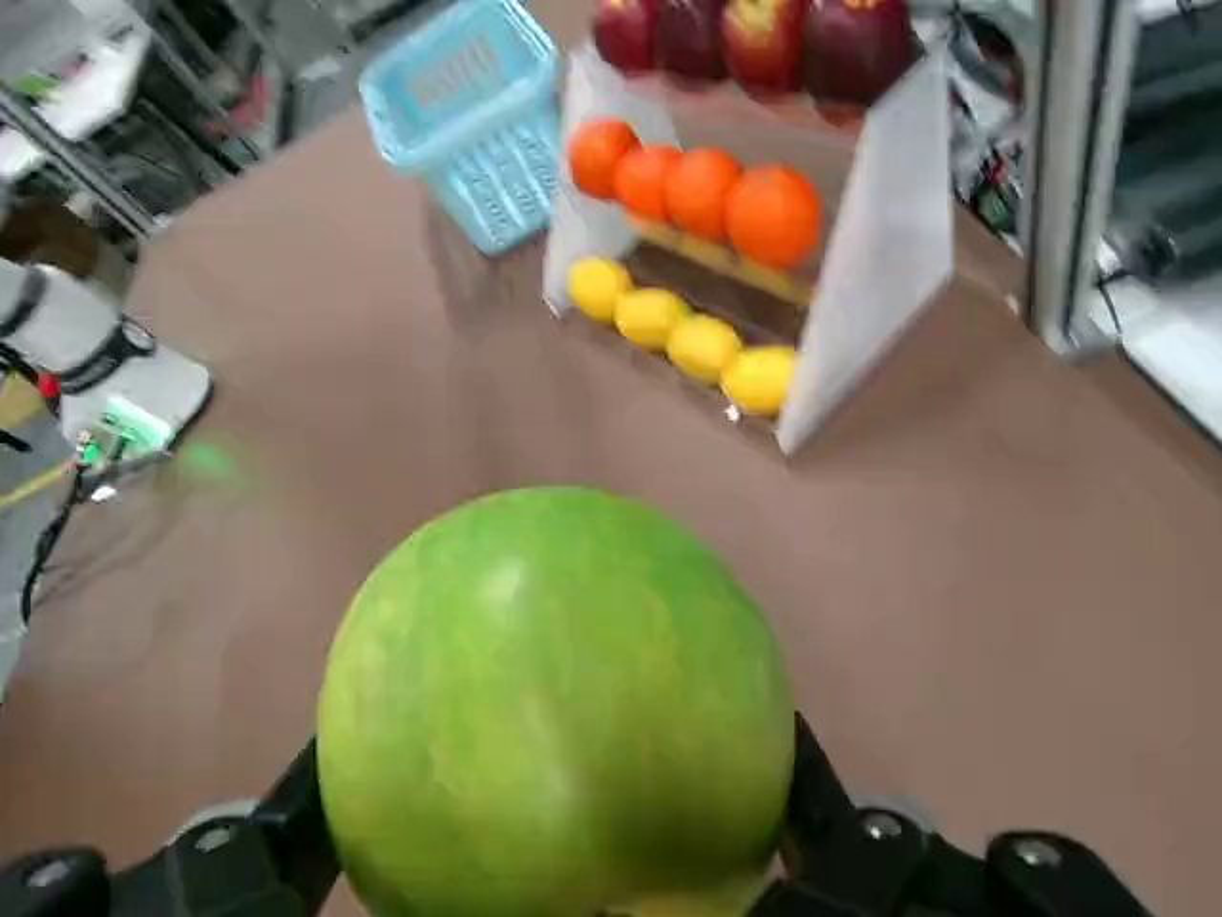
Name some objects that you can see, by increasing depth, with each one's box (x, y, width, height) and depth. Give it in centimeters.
1. metal profile post: [1023, 0, 117, 353]; 42.9 cm
2. dark red apple: [804, 0, 114, 107]; 49.8 cm
3. dark red apple: [722, 0, 86, 96]; 53.7 cm
4. orange fruit: [726, 164, 97, 105]; 58.3 cm
5. dark red apple: [657, 0, 70, 82]; 58.9 cm
6. yellow lemon: [720, 346, 76, 69]; 62.6 cm
7. orange fruit: [664, 149, 79, 92]; 62.7 cm
8. yellow lemon: [666, 315, 77, 69]; 66.8 cm
9. orange fruit: [615, 145, 67, 77]; 67.8 cm
10. yellow lemon: [615, 288, 74, 62]; 70.8 cm
11. orange fruit: [569, 120, 71, 81]; 71.2 cm
12. yellow lemon: [567, 258, 67, 65]; 75.7 cm
13. blue plastic basket: [361, 0, 198, 254]; 103.4 cm
14. metal profile post: [0, 84, 157, 155]; 151.7 cm

